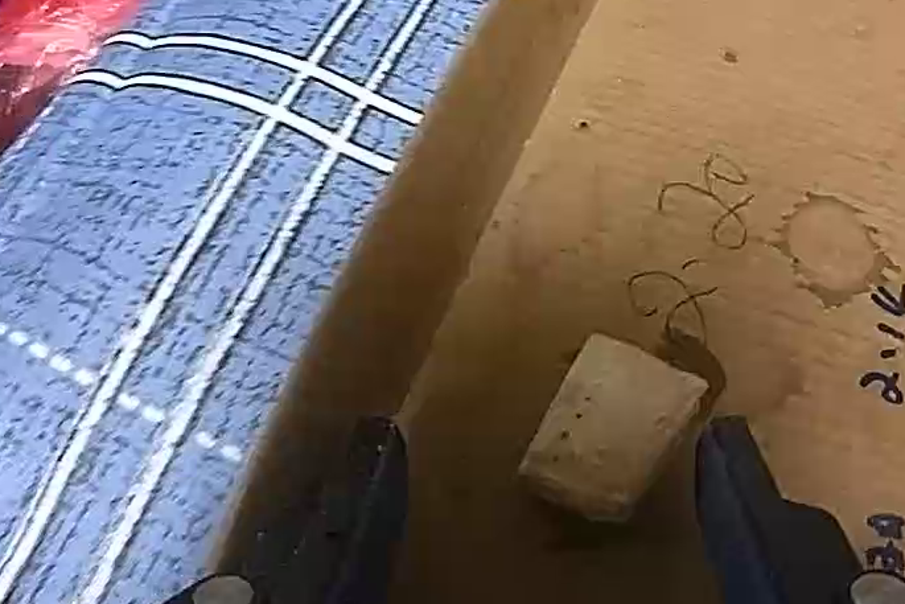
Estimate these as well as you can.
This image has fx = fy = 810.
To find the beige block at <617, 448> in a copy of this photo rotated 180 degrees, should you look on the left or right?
Left
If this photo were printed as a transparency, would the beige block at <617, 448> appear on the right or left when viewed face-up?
Right
